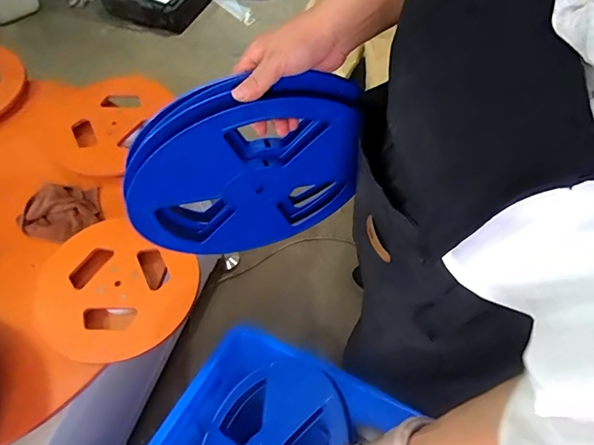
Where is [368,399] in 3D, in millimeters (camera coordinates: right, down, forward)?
(134, 331, 782)

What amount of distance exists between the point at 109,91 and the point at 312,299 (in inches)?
29.13

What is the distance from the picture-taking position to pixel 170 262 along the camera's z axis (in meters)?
0.810

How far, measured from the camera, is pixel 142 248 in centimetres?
83.8

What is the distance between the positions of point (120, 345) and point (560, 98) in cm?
71.7

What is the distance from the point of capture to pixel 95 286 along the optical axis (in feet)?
2.635

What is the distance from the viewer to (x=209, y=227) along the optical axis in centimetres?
64.6

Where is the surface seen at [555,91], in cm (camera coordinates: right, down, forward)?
(12.1, -6.0, 20.1)

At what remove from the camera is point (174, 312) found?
0.754 metres

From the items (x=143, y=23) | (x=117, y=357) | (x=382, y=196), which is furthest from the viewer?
(x=143, y=23)

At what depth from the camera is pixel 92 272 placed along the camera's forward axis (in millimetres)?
826

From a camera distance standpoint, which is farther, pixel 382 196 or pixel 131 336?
pixel 131 336

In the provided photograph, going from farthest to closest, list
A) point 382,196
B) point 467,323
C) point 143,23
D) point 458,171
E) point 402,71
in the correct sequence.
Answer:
point 143,23
point 382,196
point 467,323
point 402,71
point 458,171

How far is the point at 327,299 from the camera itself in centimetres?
128.5

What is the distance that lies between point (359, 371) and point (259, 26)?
180.6 cm

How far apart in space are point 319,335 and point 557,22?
1096 millimetres

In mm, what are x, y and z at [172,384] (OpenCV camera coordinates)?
(-332, 444, 1191)

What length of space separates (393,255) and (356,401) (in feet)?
1.491

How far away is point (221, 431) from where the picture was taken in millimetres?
731

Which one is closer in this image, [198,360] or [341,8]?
[341,8]

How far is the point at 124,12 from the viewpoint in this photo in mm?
2010

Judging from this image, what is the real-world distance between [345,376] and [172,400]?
0.587m
